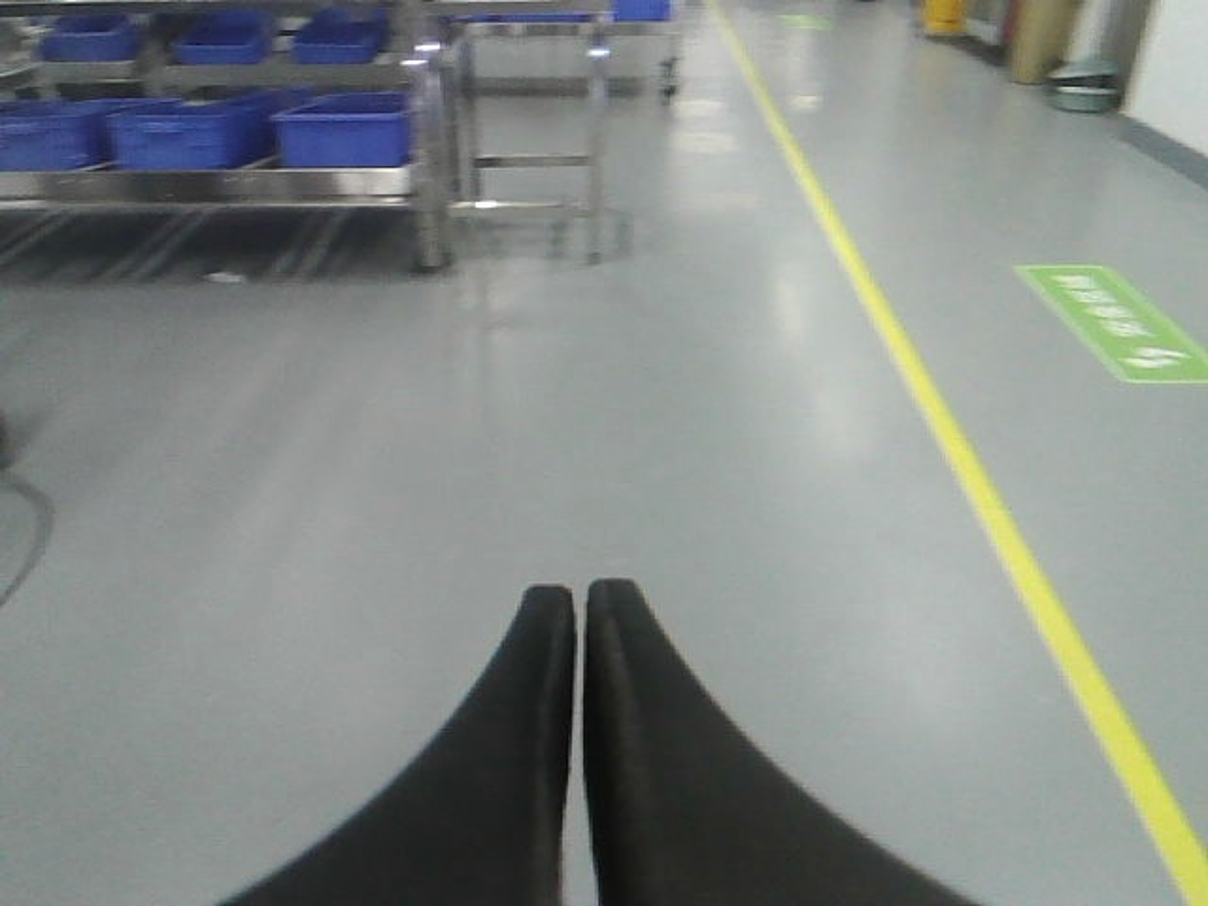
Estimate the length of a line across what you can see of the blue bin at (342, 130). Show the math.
Actual span ~ 35.3 cm
Edge pixels: (278, 130), (408, 130)
Apparent span = 408 - 278 = 130 px
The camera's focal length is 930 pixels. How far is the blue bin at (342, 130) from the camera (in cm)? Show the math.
Depth = focal length * actual span / apparent span = 930 * 35.3 / 130 = 252.5 cm
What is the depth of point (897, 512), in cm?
177.8
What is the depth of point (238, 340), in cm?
250.9
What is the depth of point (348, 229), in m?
3.265
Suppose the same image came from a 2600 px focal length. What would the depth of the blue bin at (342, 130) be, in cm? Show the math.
Depth = focal length * actual span / apparent span = 2600 * 35.3 / 130 = 706.0 cm
